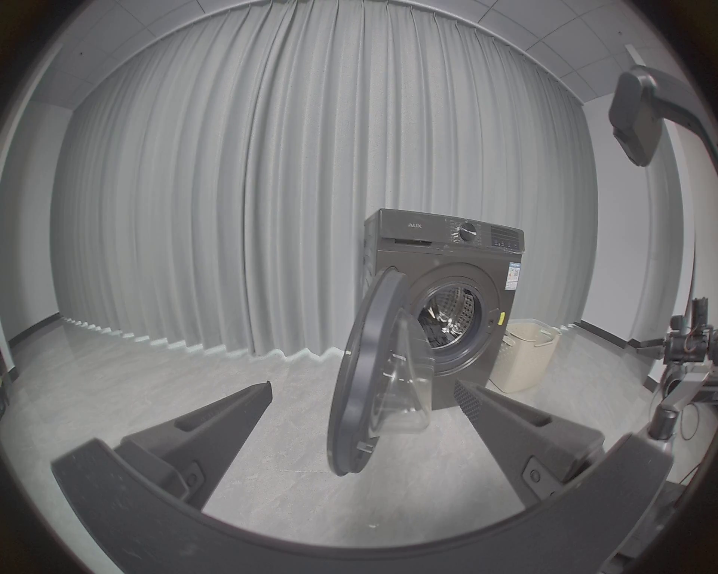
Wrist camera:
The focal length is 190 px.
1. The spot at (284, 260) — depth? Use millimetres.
1055 millimetres.
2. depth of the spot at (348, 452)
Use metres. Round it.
0.21 metres.
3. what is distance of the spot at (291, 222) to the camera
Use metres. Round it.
1.03 metres.
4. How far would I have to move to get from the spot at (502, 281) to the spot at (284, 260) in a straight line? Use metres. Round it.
1.06 metres.
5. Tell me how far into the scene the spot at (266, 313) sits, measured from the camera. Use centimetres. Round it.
114 centimetres.
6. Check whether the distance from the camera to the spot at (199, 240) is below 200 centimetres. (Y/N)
Y.
